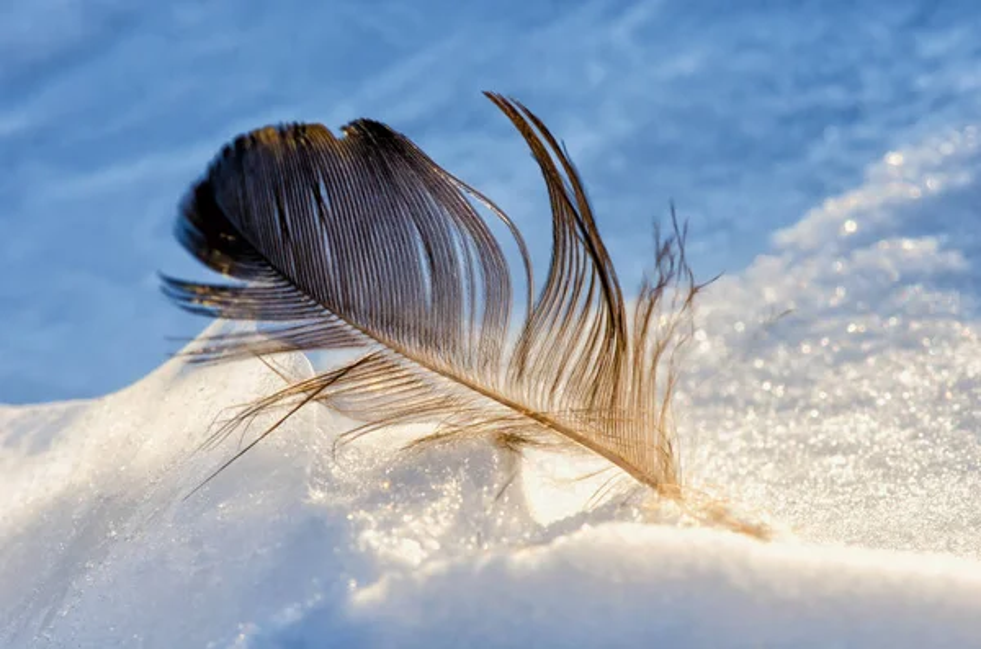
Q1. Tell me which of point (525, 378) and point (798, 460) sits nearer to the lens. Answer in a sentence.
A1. That would be point (525, 378).

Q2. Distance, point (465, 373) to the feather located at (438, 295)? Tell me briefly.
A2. ~0.008 m

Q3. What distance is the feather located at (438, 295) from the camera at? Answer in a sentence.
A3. I'd say 0.166 m.

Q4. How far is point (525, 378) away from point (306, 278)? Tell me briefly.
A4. Close to 0.024 m.

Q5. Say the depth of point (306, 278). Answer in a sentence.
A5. The camera is 0.165 m from point (306, 278).

